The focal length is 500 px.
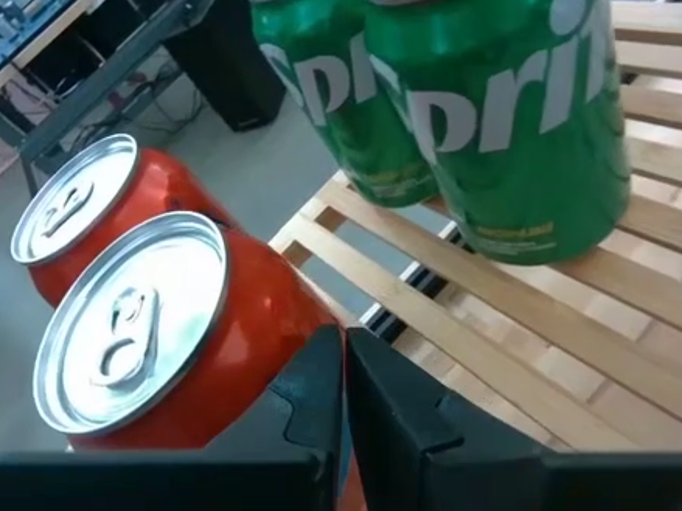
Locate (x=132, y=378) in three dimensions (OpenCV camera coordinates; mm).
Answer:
(-41, 24, 95)

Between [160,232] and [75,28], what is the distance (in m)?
2.771

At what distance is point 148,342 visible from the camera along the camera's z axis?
9.8 cm

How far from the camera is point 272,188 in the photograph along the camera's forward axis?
2.046 metres

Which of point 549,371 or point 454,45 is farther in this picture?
point 549,371

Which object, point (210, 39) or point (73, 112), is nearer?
point (210, 39)

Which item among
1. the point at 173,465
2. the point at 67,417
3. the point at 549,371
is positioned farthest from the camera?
the point at 549,371

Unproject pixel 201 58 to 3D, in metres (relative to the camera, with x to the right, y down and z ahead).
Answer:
(-0.598, -0.841, 2.100)

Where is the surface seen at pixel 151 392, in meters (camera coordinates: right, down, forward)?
(-0.036, 0.026, 0.092)

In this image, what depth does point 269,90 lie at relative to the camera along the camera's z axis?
7.620 feet

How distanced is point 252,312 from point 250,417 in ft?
0.123

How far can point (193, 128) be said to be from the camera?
8.857 ft

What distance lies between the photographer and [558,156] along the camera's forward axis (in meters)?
0.155

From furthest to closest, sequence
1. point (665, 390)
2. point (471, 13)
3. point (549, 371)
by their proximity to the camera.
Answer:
point (549, 371)
point (665, 390)
point (471, 13)

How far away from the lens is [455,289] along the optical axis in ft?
0.731

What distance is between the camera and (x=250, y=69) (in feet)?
7.253

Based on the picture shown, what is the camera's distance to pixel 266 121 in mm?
2331

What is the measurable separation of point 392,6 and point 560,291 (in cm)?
12.6

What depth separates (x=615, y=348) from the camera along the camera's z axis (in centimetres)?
17.7

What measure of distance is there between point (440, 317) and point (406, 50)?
0.373 ft

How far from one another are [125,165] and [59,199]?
0.028 metres

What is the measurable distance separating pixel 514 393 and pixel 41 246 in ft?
0.540
